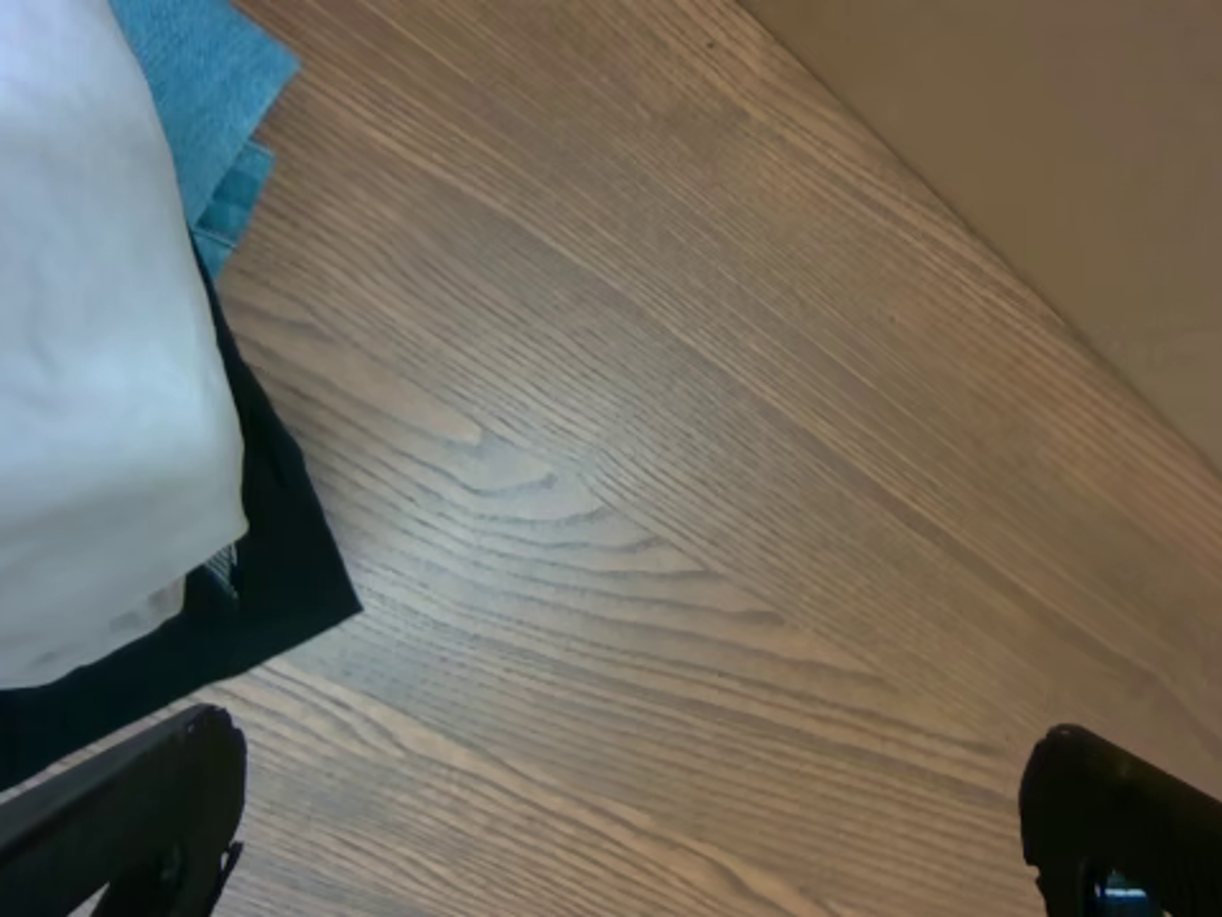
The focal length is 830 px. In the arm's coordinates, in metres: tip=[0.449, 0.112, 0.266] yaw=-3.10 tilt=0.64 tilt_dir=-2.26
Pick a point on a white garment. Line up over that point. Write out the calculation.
White garment: pixel (34, 431)
Spot straight below the gripper: (343, 541)
Error right in the image: about -0.084 m
Error up in the image: about 0.040 m
Image right, in the arm's axes = (cos(yaw), sin(yaw)) = (cos(-3.10), sin(-3.10)) = (-0.999, -0.042)
Image up, in the arm's axes = (-sin(yaw), cos(yaw)) = (0.042, -0.999)
Move = error right * image right + error up * image up = -0.084 * (-0.999, -0.042) + 0.040 * (0.042, -0.999) = (0.086, -0.036) m
Goal = tip + move = (0.449, 0.112) + (0.086, -0.036) = (0.535, 0.076) m
Length of the move = sqrt(0.086^2 + (-0.036)^2) = 0.093 m
Lined up already (within 0.02 m)? 0.093 >= 0.02, so no
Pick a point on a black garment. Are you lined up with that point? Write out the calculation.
Black garment: pixel (11, 729)
Spot straight below the gripper: (343, 541)
Error right in the image: about -0.105 m
Error up in the image: about -0.055 m
Image right, in the arm's axes = (cos(yaw), sin(yaw)) = (cos(-3.10), sin(-3.10)) = (-0.999, -0.042)
Image up, in the arm's axes = (-sin(yaw), cos(yaw)) = (0.042, -0.999)
Move = error right * image right + error up * image up = -0.105 * (-0.999, -0.042) + (-0.055) * (0.042, -0.999) = (0.103, 0.059) m
Goal = tip + move = (0.449, 0.112) + (0.103, 0.059) = (0.552, 0.171) m
Length of the move = sqrt(0.103^2 + 0.059^2) = 0.119 m
Lined up (within 0.02 m)? 0.119 >= 0.02, so no
